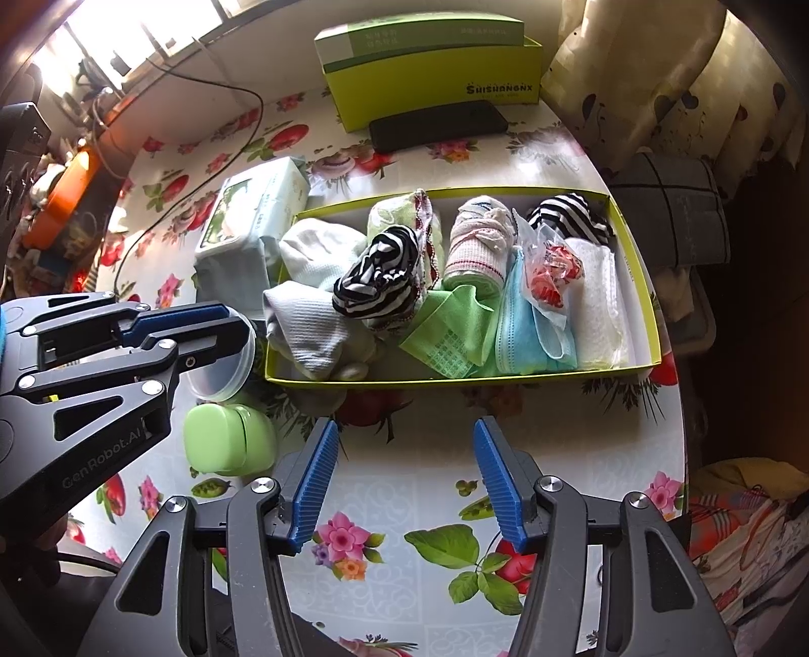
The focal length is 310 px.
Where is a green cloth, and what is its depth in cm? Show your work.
Pixel: (453, 334)
Edge pixels: (434, 369), (476, 291)
Size in pixels = √((476 - 434)² + (369 - 291)²) = 89 px
Physical size ≈ 5.6 cm
Distance = focal length × physical size / size in pixels = 310 × 5.6 / 89 = 19.5 cm
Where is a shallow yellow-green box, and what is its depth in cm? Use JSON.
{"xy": [476, 83], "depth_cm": 28.3}
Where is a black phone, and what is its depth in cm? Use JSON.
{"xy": [436, 124], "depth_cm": 30.1}
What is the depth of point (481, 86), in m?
0.29
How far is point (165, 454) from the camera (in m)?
0.24
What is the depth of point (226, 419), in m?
0.18
